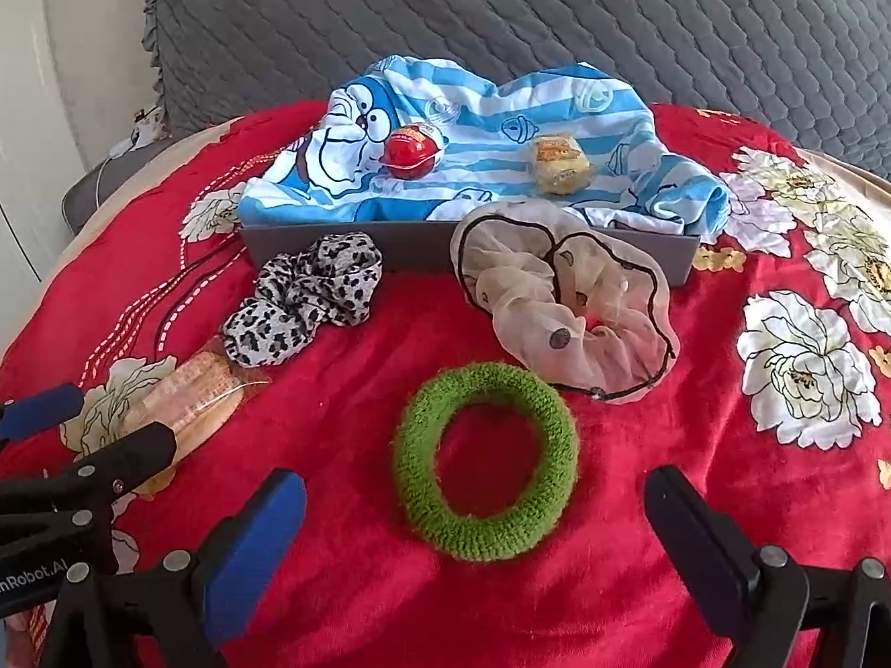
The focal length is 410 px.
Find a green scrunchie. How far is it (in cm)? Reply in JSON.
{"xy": [513, 532], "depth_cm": 13.2}
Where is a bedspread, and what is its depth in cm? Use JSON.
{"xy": [811, 404], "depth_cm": 15.8}
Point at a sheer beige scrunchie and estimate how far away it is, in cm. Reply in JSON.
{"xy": [542, 304], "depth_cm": 16.6}
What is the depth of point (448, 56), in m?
0.519
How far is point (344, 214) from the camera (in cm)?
23.3
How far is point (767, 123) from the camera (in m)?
0.502
